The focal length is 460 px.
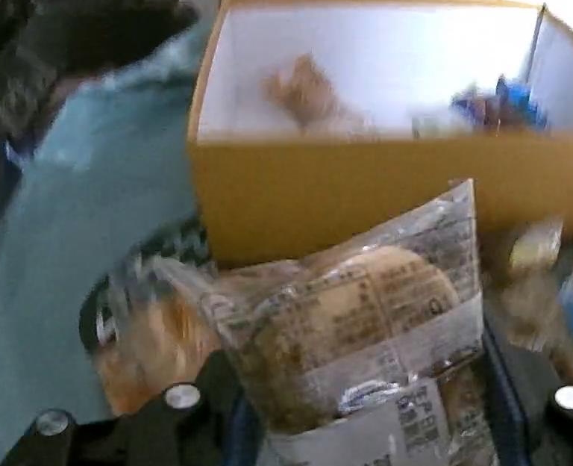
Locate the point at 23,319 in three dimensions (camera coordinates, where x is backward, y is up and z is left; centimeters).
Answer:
(-30.4, -6.8, 20.3)

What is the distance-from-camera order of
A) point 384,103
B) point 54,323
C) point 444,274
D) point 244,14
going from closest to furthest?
point 444,274 → point 54,323 → point 244,14 → point 384,103

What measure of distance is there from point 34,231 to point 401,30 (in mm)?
386

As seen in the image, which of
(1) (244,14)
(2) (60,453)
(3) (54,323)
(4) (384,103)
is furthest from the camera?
(4) (384,103)

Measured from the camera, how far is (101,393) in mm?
270

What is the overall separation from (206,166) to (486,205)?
0.560 feet

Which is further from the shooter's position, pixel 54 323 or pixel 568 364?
pixel 54 323

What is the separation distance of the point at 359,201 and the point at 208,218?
9.1 cm

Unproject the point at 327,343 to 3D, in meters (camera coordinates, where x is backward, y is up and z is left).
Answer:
(-0.085, -0.021, -0.007)

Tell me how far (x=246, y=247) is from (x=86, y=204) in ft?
0.58

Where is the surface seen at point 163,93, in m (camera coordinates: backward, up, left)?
(-0.439, 0.137, 0.129)

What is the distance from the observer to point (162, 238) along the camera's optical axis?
348 mm

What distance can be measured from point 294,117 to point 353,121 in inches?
2.18

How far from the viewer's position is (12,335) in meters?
0.29

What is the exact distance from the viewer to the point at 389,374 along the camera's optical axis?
8.8 centimetres

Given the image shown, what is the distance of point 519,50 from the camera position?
1.334ft

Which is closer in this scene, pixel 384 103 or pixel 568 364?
pixel 568 364

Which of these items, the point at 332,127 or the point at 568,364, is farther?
the point at 332,127

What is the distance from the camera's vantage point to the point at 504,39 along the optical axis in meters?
0.40

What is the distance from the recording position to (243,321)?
8.3 cm

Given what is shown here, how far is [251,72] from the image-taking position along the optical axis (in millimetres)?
438

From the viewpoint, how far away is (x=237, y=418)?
0.267 ft

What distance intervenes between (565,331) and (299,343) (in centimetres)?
21.2
